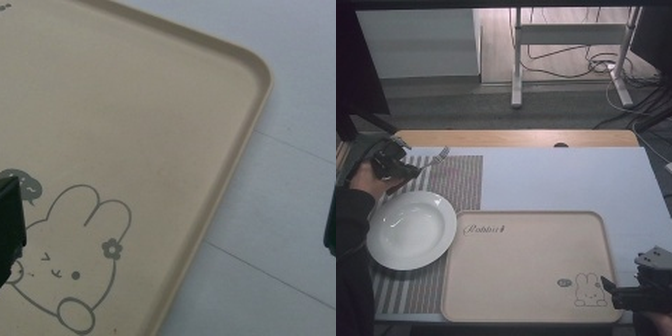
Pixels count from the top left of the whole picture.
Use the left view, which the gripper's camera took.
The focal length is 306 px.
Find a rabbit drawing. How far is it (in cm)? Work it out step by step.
Position in the image: (73, 258)
Edges: (46, 311), (98, 192)
Size in the image = sqrt((98 - 46)**2 + (311 - 192)**2) = 130 px
Actual size ~ 7.1 cm
Distance from the camera = focal length * actual size / size in the image = 306 * 7.1 / 130 = 16.7 cm
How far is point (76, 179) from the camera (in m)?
0.195
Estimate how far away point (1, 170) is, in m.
0.197
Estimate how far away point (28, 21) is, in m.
0.271
